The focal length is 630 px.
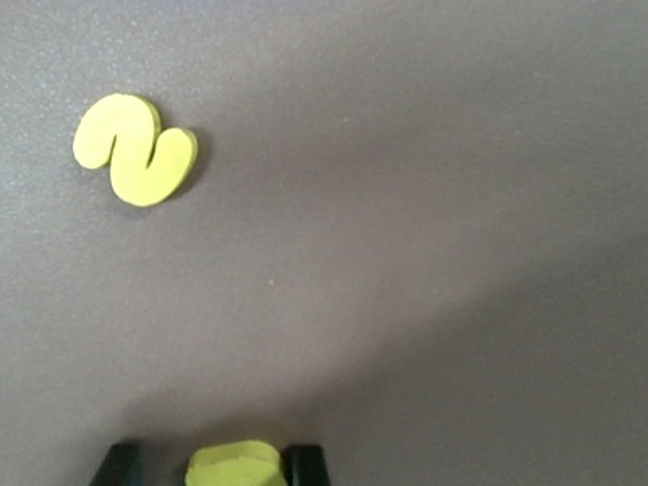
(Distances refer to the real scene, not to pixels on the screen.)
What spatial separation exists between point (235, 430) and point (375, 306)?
0.149ft

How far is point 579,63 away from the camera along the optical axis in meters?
0.141

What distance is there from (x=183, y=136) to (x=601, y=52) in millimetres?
91

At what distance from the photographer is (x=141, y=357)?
147mm

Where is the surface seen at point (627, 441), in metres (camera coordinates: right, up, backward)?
(0.072, -0.048, -0.157)

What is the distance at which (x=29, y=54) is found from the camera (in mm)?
134

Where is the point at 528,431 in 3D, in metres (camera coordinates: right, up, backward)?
(0.049, -0.045, -0.155)

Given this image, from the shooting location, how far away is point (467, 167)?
143 millimetres

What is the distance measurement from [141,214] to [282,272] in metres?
0.035

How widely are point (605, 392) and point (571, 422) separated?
1.0 centimetres

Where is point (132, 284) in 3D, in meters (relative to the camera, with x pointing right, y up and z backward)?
(-0.045, -0.010, -0.144)

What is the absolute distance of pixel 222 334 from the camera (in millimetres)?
147

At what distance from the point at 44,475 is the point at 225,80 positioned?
0.352 ft

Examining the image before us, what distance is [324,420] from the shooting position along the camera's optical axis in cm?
15.2

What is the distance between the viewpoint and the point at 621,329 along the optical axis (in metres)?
0.152

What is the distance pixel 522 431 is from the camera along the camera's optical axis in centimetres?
15.5

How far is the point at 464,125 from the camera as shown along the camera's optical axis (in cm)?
14.2

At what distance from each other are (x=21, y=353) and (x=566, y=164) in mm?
134
